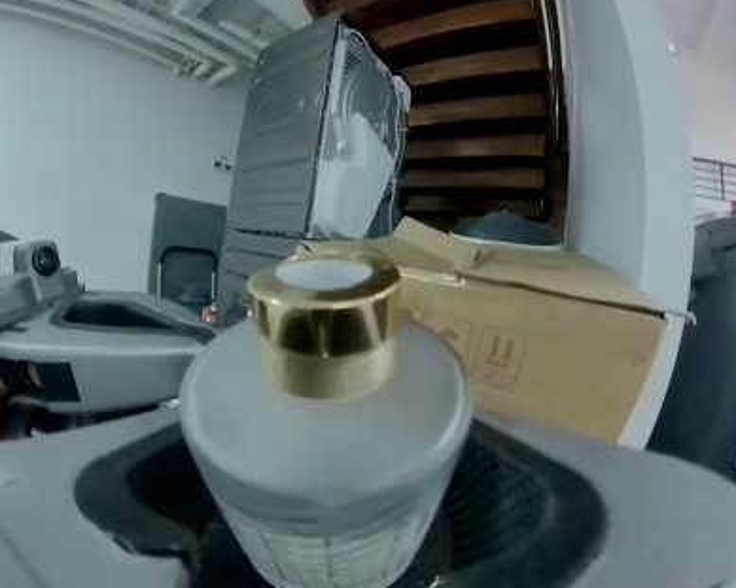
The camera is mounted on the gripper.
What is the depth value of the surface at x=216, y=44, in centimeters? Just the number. 157.7
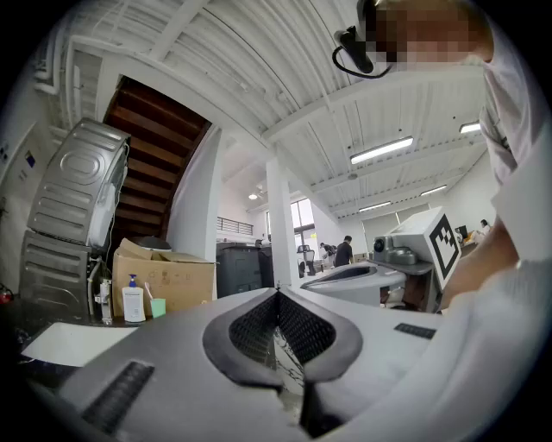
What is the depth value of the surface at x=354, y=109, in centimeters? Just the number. 140.2
